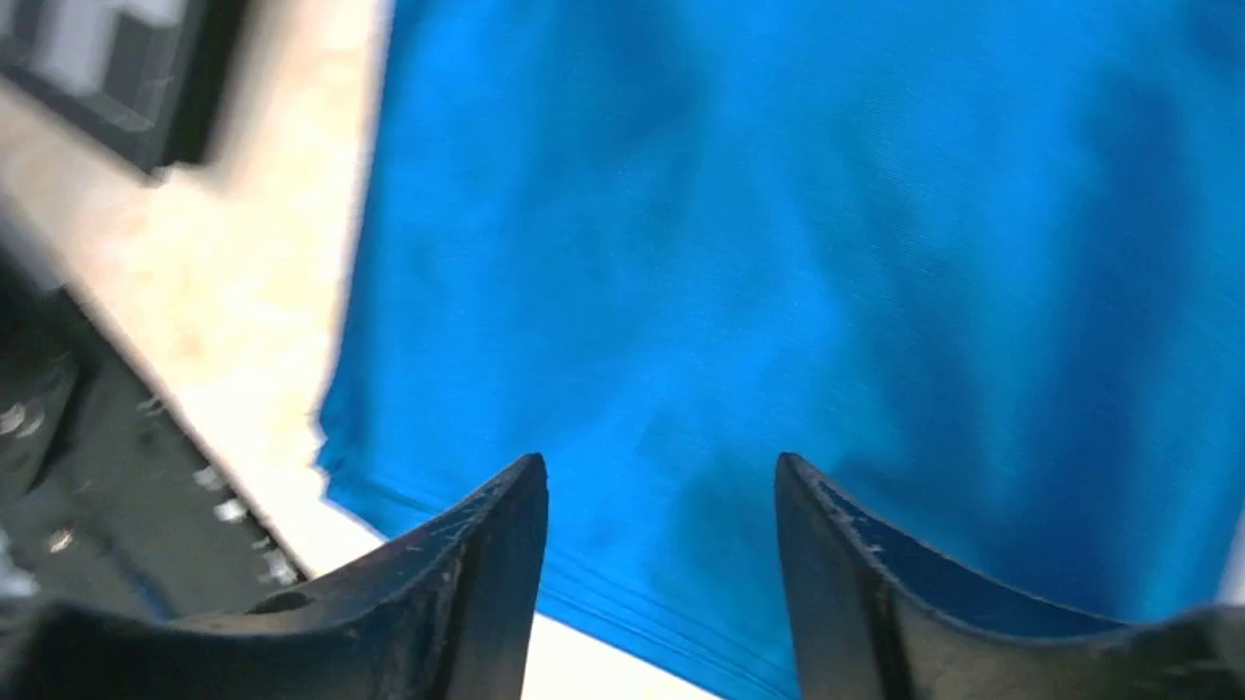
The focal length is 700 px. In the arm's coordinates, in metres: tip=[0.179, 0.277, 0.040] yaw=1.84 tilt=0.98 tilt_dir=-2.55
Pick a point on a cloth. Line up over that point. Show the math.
Cloth: pixel (912, 231)
Where the gripper would land: (709, 457)
Gap right in the picture ≈ 0.050 m
Gap up in the picture ≈ 0.052 m
Picture right, in the arm's axes = (cos(yaw), sin(yaw)) = (cos(1.84), sin(1.84)) = (-0.266, 0.964)
Picture up, in the arm's axes = (-sin(yaw), cos(yaw)) = (-0.964, -0.266)
Move = gap right × picture right + gap up × picture up = 0.050 × (-0.266, 0.964) + 0.052 × (-0.964, -0.266) = (-0.063, 0.034) m
Goal = tip + move = (0.179, 0.277) + (-0.063, 0.034) = (0.116, 0.311) m
Length of the move = √((-0.063)² + 0.034²) = 0.072 m
Lined up before the move (within 0.02 m)? 0.072 ≥ 0.02, so no
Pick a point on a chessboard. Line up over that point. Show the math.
Chessboard: pixel (116, 47)
Where the gripper would land: (709, 457)
Gap right in the picture ≈ -0.219 m
Gap up in the picture ≈ 0.138 m
Picture right, in the arm's axes = (cos(yaw), sin(yaw)) = (cos(1.84), sin(1.84)) = (-0.266, 0.964)
Picture up, in the arm's axes = (-sin(yaw), cos(yaw)) = (-0.964, -0.266)
Move = gap right × picture right + gap up × picture up = -0.219 × (-0.266, 0.964) + 0.138 × (-0.964, -0.266) = (-0.075, -0.248) m
Goal = tip + move = (0.179, 0.277) + (-0.075, -0.248) = (0.104, 0.029) m
Length of the move = √((-0.075)² + (-0.248)²) = 0.259 m
Lined up before the move (within 0.02 m)? 0.259 ≥ 0.02, so no
